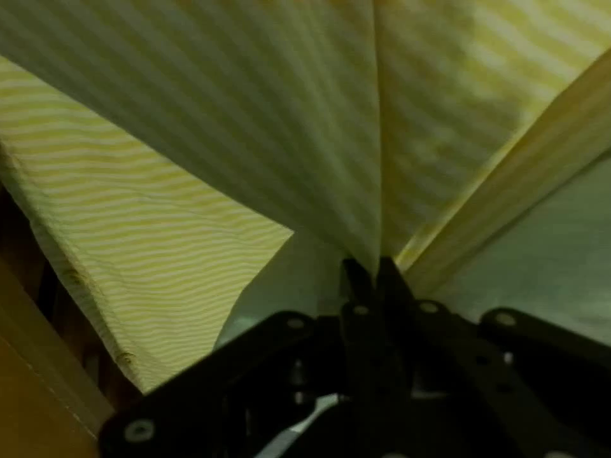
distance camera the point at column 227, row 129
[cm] 17.0 cm
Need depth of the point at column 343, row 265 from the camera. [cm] 16.2 cm
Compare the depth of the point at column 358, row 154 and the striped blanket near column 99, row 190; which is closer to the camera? The point at column 358, row 154
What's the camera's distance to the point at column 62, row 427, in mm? 266 mm
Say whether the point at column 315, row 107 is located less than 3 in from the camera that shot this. No
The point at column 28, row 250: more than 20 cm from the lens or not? Yes
